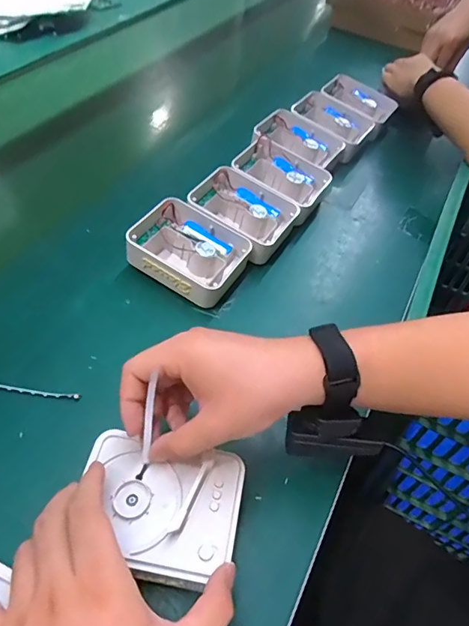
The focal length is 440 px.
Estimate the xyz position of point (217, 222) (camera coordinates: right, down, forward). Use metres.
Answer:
(-0.021, -0.113, 0.545)

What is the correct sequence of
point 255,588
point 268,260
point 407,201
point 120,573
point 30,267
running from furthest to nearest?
1. point 407,201
2. point 268,260
3. point 30,267
4. point 255,588
5. point 120,573

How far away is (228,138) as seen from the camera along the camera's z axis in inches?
48.18

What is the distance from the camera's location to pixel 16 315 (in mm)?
492

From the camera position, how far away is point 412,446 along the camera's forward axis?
0.52 m

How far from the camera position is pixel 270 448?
0.41 meters

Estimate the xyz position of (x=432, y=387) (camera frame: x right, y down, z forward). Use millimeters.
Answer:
(156, 58, 346)

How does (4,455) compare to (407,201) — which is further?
(407,201)

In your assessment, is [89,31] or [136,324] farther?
[89,31]

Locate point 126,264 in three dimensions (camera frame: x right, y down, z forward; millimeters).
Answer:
(-130, -59, 527)

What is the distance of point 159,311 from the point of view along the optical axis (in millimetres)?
511

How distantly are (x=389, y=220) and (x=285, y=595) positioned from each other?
51.5cm

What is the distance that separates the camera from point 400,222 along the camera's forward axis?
65.7cm

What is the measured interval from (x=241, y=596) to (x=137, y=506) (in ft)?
0.36

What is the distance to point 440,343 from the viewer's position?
1.135ft

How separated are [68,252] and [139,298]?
3.83 inches

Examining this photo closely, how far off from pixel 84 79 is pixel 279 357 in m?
1.18

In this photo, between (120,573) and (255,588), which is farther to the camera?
(255,588)

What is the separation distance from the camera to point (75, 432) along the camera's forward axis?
48.6 cm

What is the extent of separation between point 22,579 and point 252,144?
23.12 inches

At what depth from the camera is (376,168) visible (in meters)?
0.76

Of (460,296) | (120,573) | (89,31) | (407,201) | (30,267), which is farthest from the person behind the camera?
(89,31)

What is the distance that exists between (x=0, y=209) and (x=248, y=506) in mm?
819
